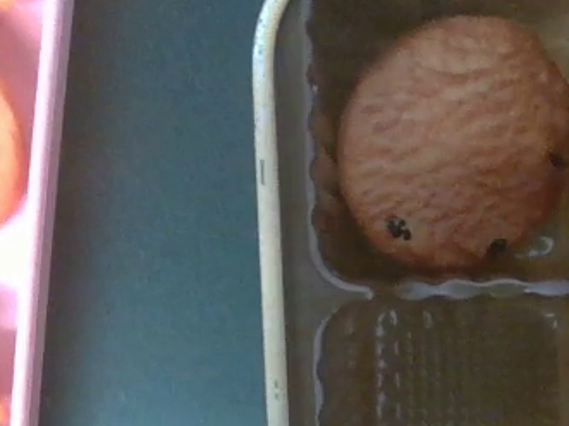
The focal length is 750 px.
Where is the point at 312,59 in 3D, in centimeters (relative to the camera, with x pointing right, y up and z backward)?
(0.3, 1.9, -9.5)

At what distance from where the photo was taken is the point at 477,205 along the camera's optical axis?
10.7 cm

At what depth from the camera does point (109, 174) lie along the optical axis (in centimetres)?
15.1

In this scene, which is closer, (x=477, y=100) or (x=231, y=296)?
(x=477, y=100)

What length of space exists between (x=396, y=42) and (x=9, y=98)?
0.077 metres

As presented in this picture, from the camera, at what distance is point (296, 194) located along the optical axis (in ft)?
0.304

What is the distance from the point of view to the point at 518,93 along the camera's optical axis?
10.6cm

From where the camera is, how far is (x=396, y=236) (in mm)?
108

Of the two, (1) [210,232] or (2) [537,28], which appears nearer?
(2) [537,28]

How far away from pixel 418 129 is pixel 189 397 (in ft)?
0.242

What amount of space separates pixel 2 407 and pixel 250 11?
0.090m

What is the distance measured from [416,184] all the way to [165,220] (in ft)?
0.198

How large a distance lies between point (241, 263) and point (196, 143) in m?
0.025

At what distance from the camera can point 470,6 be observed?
0.107 metres

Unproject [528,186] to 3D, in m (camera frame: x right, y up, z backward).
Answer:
(0.035, 0.004, -0.108)

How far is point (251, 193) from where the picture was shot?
0.146 metres

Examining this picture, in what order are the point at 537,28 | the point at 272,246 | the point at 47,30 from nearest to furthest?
1. the point at 272,246
2. the point at 537,28
3. the point at 47,30

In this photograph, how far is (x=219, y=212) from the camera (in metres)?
0.147

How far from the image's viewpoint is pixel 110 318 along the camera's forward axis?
15.0cm

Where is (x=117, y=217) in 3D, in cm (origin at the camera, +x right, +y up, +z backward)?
(-3.4, -0.1, -15.1)

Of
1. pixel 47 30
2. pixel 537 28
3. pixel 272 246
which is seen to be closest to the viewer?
pixel 272 246

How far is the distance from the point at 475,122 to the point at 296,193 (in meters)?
0.030

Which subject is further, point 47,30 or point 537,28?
point 47,30
